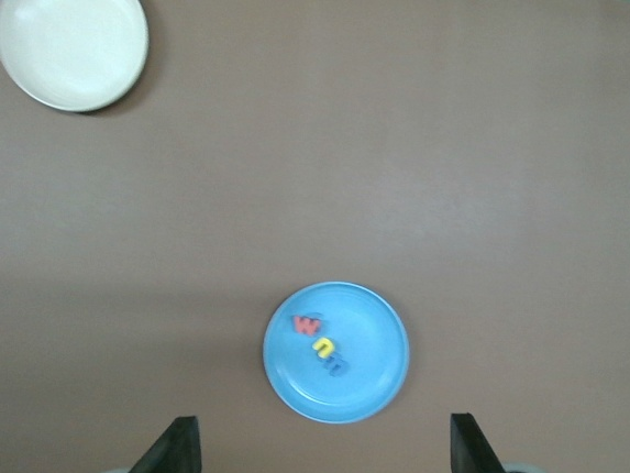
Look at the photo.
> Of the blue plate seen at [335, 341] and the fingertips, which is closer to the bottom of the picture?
the fingertips
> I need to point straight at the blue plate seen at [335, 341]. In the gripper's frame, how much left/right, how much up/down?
0.4 inches left, 3.8 inches down
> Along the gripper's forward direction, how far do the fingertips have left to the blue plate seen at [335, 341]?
roughly 16.9 inches
